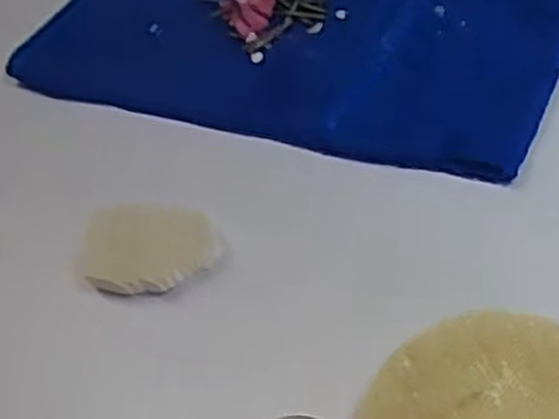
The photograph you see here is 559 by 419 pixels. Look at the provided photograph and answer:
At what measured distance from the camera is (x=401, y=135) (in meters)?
0.31

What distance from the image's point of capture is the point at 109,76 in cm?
36.8

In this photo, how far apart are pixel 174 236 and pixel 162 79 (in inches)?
3.40

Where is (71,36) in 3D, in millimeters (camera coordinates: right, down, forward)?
(-82, -72, 388)

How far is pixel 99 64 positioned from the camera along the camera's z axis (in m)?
0.37

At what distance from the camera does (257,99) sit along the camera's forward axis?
344 millimetres

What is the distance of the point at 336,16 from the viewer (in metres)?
0.37

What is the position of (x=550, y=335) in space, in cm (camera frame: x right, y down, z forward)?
(8.1, 3.8, 24.2)

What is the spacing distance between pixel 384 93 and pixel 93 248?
11.7 cm

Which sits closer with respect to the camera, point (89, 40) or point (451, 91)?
point (451, 91)

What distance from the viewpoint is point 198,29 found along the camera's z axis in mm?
380

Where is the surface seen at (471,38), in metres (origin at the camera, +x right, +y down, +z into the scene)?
(0.077, -0.070, 0.335)

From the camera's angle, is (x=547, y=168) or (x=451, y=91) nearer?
(x=451, y=91)

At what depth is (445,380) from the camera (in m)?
0.24

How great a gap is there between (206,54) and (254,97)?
0.119 feet

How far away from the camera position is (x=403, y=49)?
1.115ft

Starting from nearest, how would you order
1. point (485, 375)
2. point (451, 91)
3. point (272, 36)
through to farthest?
point (485, 375)
point (451, 91)
point (272, 36)

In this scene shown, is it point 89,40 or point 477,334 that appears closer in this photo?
point 477,334

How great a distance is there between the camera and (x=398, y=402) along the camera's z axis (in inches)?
9.48

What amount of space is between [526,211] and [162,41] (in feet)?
0.60

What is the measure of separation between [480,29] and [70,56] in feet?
0.55

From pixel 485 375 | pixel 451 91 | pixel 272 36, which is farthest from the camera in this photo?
pixel 272 36
